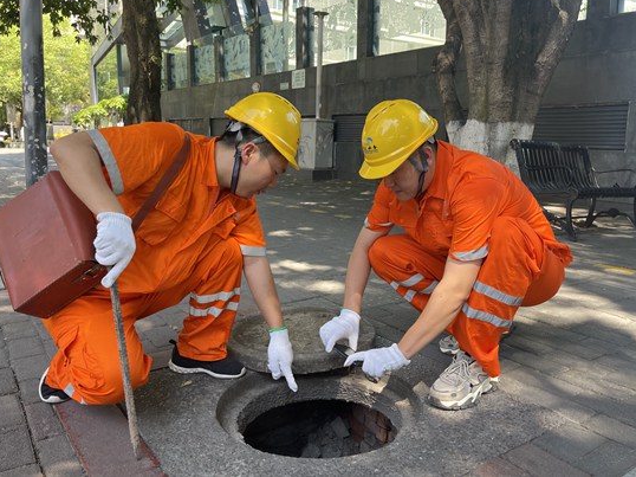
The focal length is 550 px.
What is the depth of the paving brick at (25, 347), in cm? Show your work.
Opposite edges: (8, 349), (41, 344)
Actual size ≈ 16.6 cm
Apparent size = sqrt((41 - 8)^2 + (349 - 344)^2) = 33 px
Distance from the camera = focal length * actual size / apparent size = 550 * 16.6 / 33 = 276.7 cm
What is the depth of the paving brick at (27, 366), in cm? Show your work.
Opposite edges: (11, 367), (49, 361)
Actual size ≈ 17.4 cm
Apparent size = sqrt((49 - 11)^2 + (367 - 361)^2) = 38 px
Distance from the camera = focal length * actual size / apparent size = 550 * 17.4 / 38 = 251.8 cm
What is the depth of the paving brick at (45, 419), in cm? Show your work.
Opposite edges: (37, 401), (49, 439)
Actual size ≈ 14.5 cm
Apparent size = sqrt((49 - 37)^2 + (439 - 401)^2) = 40 px
Distance from the camera = focal length * actual size / apparent size = 550 * 14.5 / 40 = 199.4 cm
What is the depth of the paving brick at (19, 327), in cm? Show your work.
Opposite edges: (1, 330), (35, 326)
Actual size ≈ 18.5 cm
Apparent size = sqrt((35 - 1)^2 + (330 - 326)^2) = 34 px
Distance from the camera = focal length * actual size / apparent size = 550 * 18.5 / 34 = 299.3 cm
